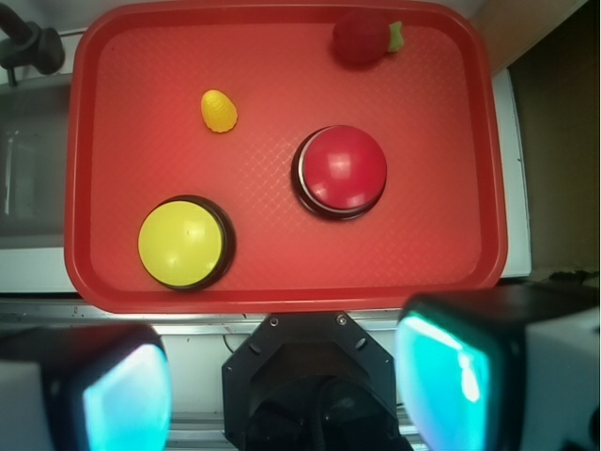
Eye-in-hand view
Question: How far is the red tray @ (x=282, y=56) located from the spot at (x=18, y=191)? If it isn't there, say "skip".
Answer: It's about 11.7 in.

Question: Guess how far the spot at (x=350, y=100) is from the lens.
Answer: Depth: 11.9 in.

Question: Find the red button. Give the pixel, then the depth in inches. If it isn't there, say "skip".
Answer: (x=344, y=171), 10.2 in

